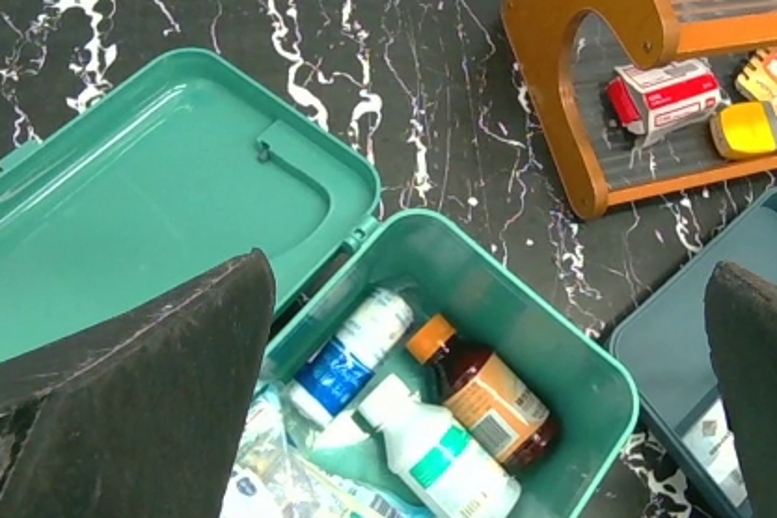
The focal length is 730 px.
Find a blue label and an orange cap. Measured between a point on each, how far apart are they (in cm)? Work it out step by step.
Blue label: at (334, 375), depth: about 41.1 cm
Orange cap: at (435, 332), depth: about 42.9 cm
Offset in the image plane: about 5.9 cm
Depth offset = 42.9 - 41.1 = 1.8 cm
Distance = sqrt(offset in the image plane^2 + depth offset^2) = sqrt(5.9^2 + 1.8^2) = 6.2 cm
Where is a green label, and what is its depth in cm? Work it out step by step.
Pixel: (425, 472)
Edge pixels: (418, 481), (465, 431)
Size in the image = sqrt((465 - 418)^2 + (481 - 431)^2) = 69 px
True size: about 3.6 cm
Distance = focal length * true size / size in the image = 730 * 3.6 / 69 = 38.1 cm
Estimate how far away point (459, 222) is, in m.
0.50
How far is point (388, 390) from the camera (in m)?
0.41
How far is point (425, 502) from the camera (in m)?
0.40
